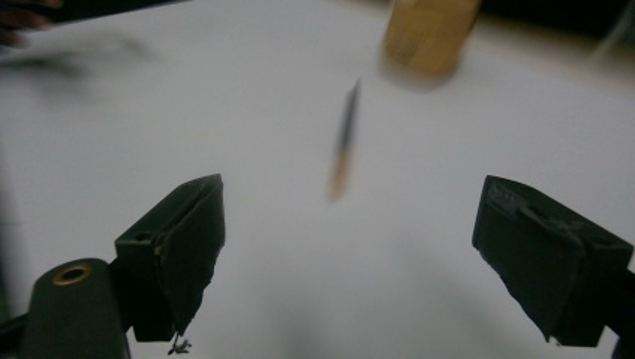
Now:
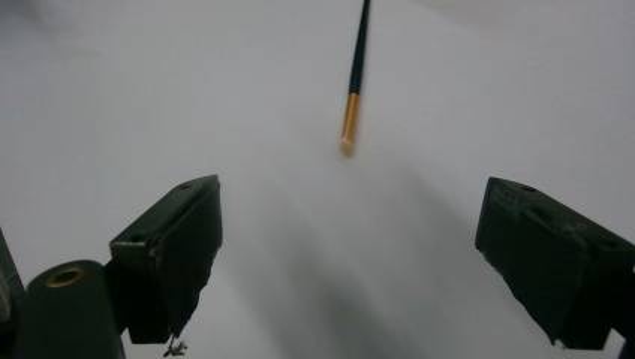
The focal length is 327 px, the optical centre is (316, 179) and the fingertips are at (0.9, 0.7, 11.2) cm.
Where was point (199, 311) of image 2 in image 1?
[202, 310]
